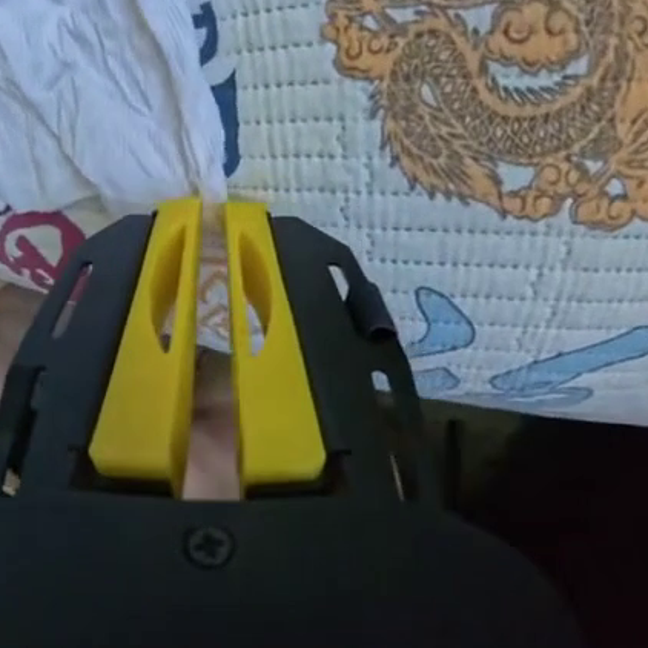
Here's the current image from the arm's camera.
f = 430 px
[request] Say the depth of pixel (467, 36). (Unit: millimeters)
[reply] ~104 mm
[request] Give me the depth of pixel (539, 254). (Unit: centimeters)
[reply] ~14 cm
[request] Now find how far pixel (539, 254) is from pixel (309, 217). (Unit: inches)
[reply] ~3 in
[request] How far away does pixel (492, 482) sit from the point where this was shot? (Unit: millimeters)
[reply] ~881 mm
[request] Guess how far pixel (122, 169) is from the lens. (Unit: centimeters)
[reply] ~15 cm
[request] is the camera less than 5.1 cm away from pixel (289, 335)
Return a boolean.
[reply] False
